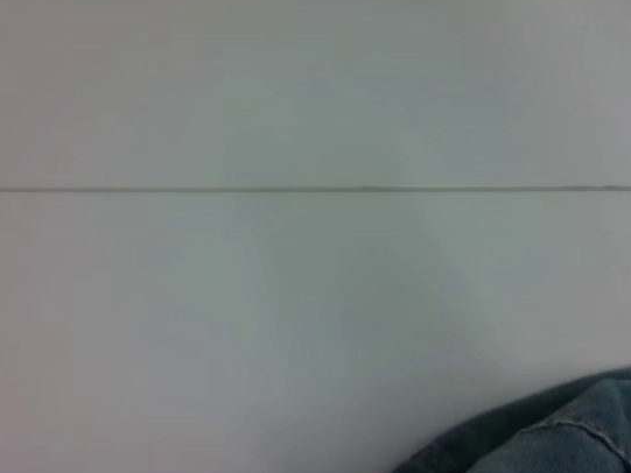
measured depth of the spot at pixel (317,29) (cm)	48.5
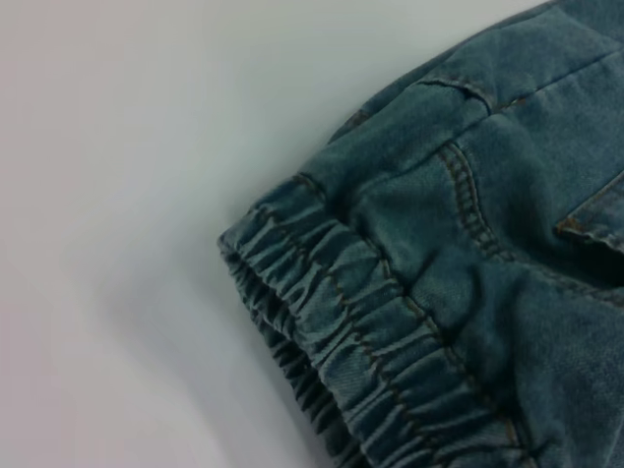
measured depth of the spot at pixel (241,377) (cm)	20.9
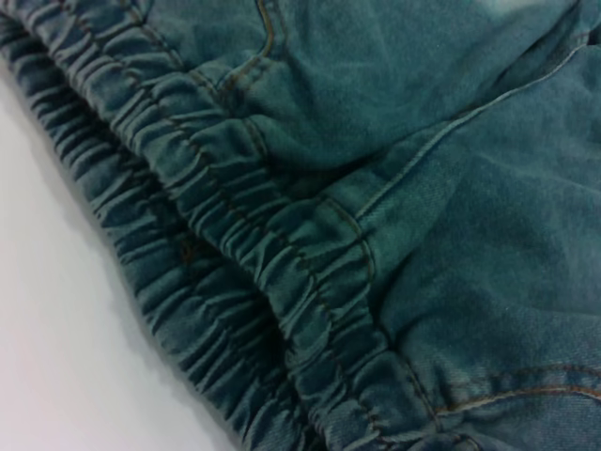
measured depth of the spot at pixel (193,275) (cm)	18.7
